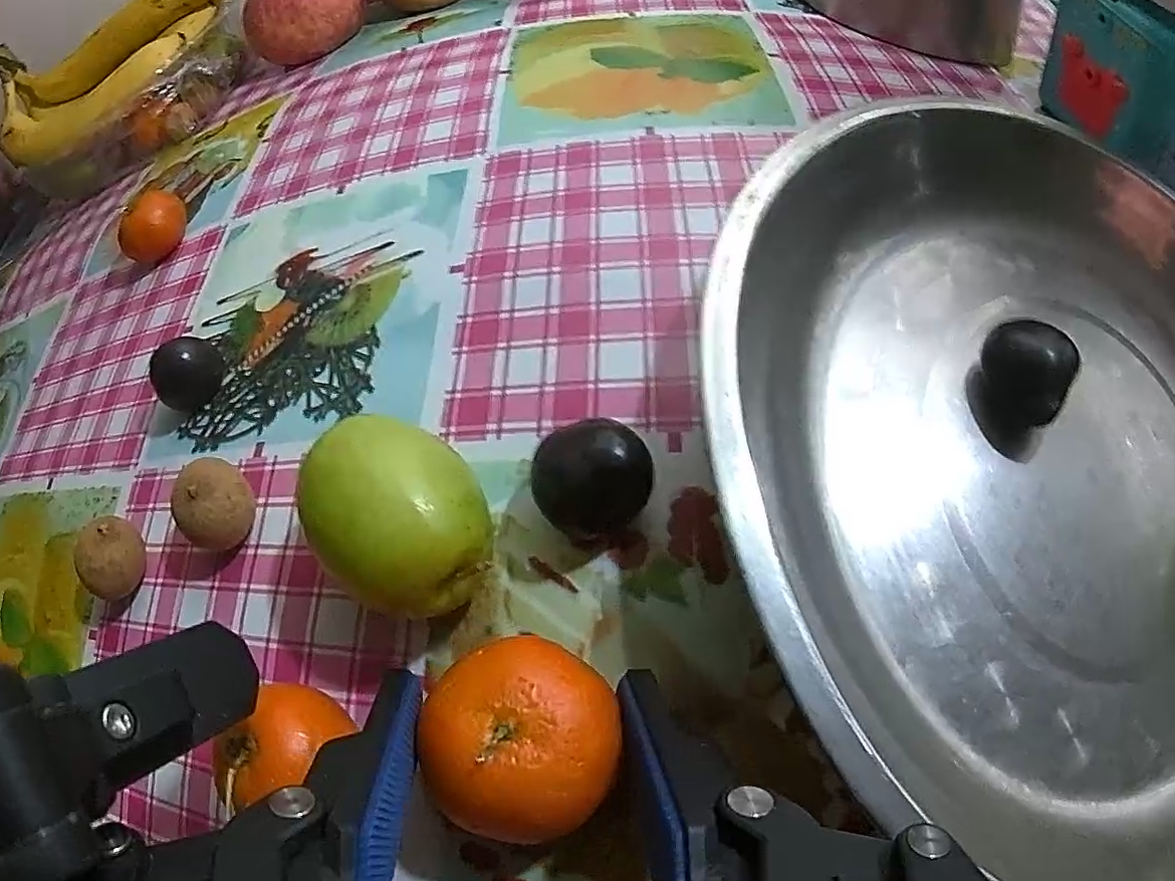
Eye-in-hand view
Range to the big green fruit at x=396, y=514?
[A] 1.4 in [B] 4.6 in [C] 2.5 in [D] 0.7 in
[B]
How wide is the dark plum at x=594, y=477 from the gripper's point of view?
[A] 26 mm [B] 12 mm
[A]
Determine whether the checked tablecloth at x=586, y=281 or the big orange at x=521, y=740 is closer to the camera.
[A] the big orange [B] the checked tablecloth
[A]
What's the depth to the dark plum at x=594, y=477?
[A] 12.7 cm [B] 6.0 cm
[A]
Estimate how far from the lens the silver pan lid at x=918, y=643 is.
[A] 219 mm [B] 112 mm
[B]
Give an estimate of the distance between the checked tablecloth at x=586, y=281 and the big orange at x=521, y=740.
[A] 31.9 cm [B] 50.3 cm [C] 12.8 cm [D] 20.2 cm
[C]
